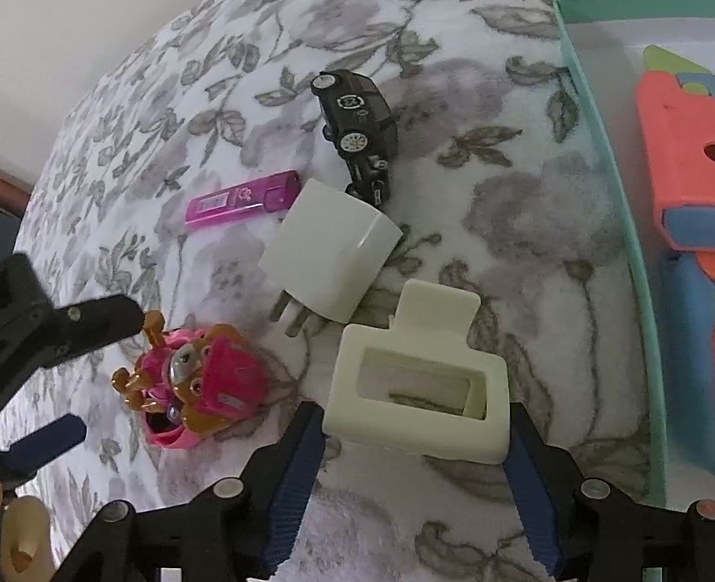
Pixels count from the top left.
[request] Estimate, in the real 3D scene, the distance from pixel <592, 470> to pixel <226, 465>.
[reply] Estimated: 15.4 cm.
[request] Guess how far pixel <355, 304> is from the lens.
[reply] That's 15.1 cm.
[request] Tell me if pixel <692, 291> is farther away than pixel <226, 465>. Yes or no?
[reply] no
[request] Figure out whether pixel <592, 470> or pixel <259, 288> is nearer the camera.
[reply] Closer: pixel <592, 470>
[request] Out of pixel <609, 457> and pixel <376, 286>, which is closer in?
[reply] Pixel <609, 457> is closer.
